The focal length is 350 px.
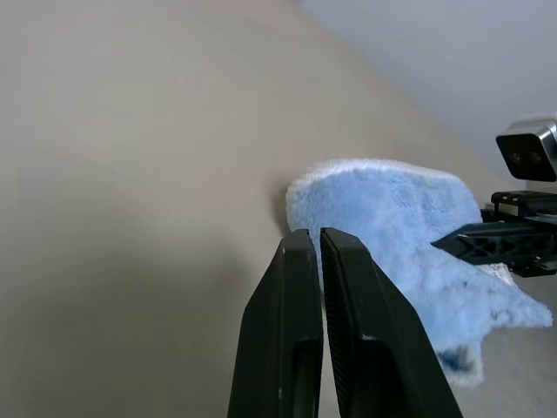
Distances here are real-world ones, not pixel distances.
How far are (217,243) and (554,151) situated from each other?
21.4 centimetres

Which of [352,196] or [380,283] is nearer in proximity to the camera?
[380,283]

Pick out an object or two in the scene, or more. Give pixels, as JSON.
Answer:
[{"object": "towel", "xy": [392, 218]}]

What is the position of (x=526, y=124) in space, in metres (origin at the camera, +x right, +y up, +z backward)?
(0.162, 0.056, -0.220)

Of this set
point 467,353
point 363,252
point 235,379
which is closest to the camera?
point 235,379

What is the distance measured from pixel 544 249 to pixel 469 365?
0.321 feet

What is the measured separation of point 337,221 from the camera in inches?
6.36

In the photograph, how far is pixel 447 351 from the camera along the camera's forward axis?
16.1cm

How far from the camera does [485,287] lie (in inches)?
6.72

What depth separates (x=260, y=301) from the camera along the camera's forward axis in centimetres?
6.9

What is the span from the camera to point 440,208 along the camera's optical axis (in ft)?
0.633

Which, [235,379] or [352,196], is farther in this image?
[352,196]

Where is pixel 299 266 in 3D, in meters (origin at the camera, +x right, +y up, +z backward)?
(0.005, -0.012, -0.074)

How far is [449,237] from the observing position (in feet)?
0.607

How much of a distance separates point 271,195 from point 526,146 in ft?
0.557

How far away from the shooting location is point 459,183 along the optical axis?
0.700 feet

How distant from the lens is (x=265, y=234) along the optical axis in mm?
168

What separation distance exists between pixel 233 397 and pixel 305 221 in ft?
0.375
